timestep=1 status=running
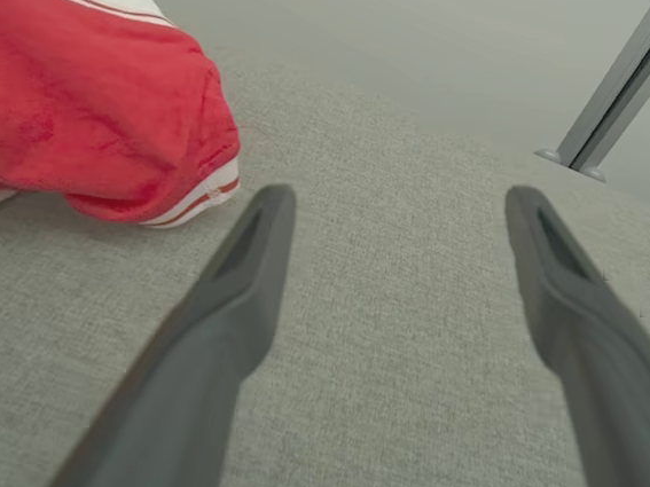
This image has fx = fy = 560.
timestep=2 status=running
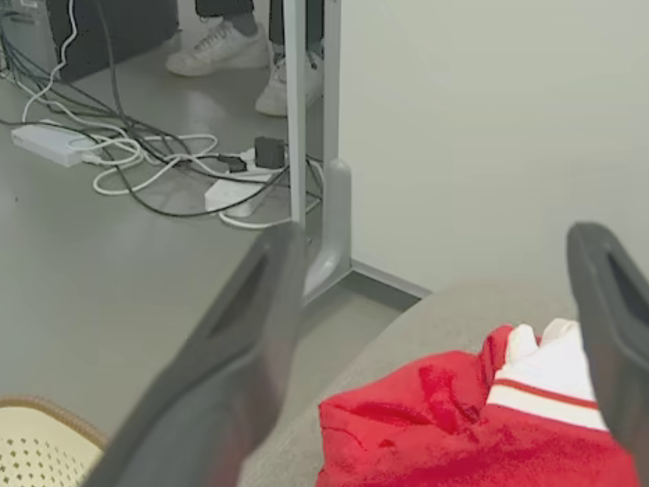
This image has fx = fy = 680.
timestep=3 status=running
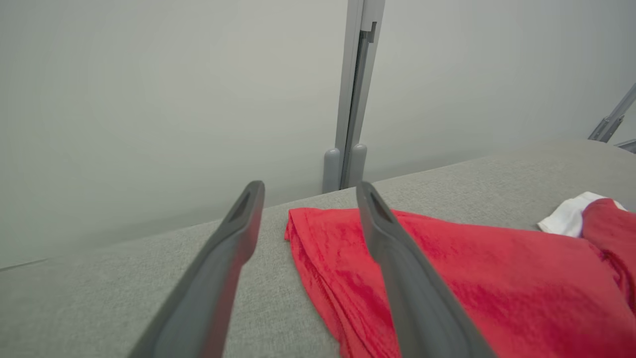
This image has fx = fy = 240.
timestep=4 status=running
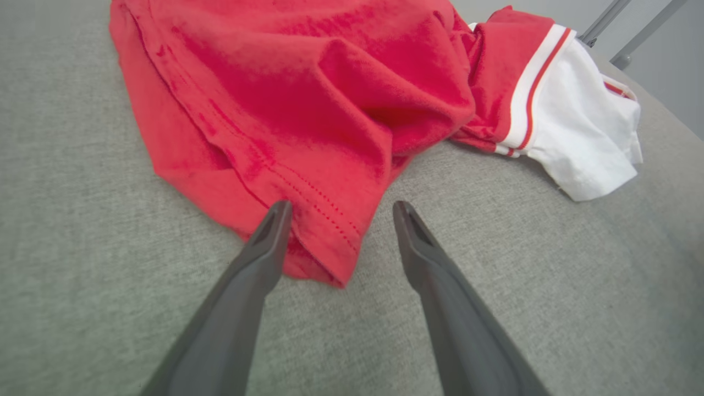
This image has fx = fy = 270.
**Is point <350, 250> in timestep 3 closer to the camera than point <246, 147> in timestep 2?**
Yes

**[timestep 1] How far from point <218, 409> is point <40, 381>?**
About 0.148 metres

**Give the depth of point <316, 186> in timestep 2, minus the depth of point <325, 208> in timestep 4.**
1.109 metres

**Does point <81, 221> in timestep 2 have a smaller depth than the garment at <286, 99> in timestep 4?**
No

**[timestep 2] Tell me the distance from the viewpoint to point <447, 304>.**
About 0.563 metres

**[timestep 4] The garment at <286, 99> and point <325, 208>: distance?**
About 0.049 metres

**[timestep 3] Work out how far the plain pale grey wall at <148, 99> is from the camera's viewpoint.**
About 0.394 metres

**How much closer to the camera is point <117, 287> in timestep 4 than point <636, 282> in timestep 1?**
0.237 metres

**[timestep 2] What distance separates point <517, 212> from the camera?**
About 0.871 metres

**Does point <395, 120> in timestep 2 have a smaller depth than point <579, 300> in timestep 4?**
No

